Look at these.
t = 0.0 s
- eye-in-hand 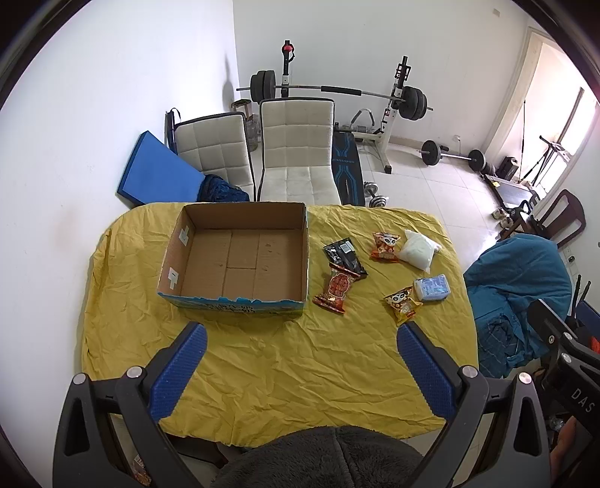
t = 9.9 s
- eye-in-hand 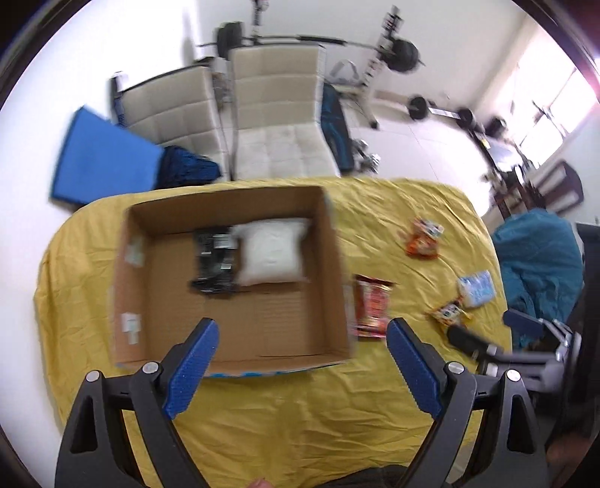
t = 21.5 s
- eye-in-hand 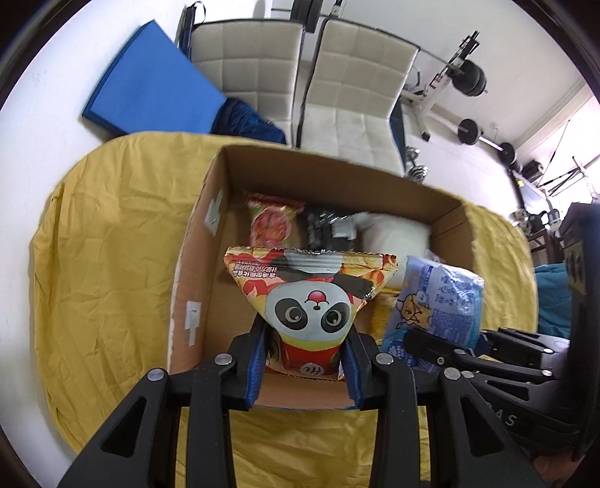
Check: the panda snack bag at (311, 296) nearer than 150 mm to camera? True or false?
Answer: true
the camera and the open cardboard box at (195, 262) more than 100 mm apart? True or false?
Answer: true
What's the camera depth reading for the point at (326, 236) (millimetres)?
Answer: The point at (326, 236) is at a depth of 305 mm.
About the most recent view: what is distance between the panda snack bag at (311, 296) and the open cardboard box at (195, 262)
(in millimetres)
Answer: As the crow flies, the panda snack bag at (311, 296) to the open cardboard box at (195, 262) is 169 mm.
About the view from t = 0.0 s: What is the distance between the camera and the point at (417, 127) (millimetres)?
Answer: From where the picture was taken, the point at (417, 127) is about 2043 mm away.
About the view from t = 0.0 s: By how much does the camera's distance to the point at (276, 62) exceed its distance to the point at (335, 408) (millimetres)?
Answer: The point at (276, 62) is more remote from the camera than the point at (335, 408) by 1150 mm.
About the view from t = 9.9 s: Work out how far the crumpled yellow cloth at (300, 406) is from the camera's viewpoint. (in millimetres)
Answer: Measured from the camera, the crumpled yellow cloth at (300, 406) is 319 mm away.
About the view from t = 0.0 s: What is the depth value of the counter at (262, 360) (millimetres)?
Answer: From where the picture was taken, the counter at (262, 360) is about 475 mm away.
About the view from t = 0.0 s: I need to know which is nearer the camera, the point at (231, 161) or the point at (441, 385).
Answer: Out of the point at (231, 161) and the point at (441, 385), closest to the camera is the point at (441, 385).
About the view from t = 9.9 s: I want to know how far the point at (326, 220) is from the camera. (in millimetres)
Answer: The camera sees the point at (326, 220) at a depth of 335 mm.
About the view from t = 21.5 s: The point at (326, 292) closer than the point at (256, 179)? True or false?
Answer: true
